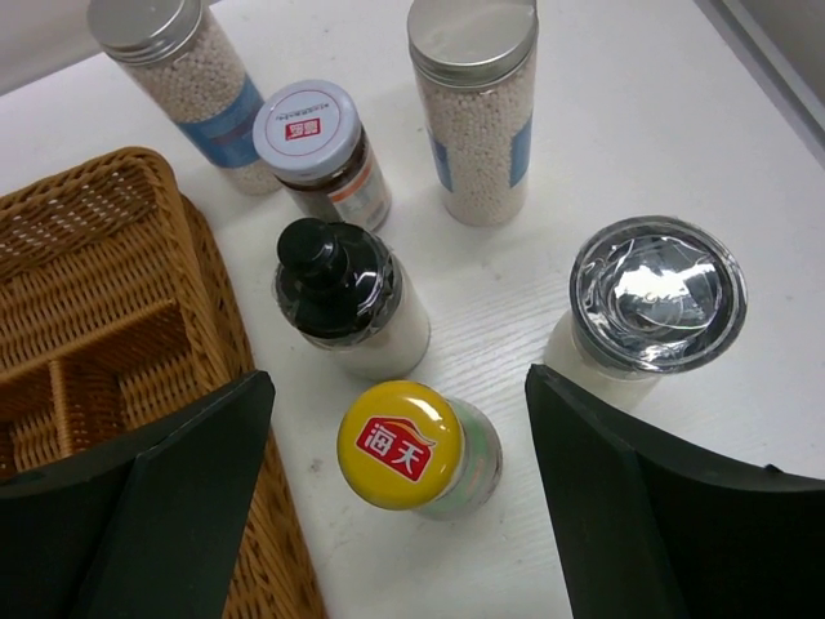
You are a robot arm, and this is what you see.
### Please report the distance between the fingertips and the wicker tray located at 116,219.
Approximately 33cm.

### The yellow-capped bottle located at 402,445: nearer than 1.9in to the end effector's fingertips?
Yep.

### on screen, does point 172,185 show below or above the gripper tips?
Above.

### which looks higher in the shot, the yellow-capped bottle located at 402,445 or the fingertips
The fingertips.

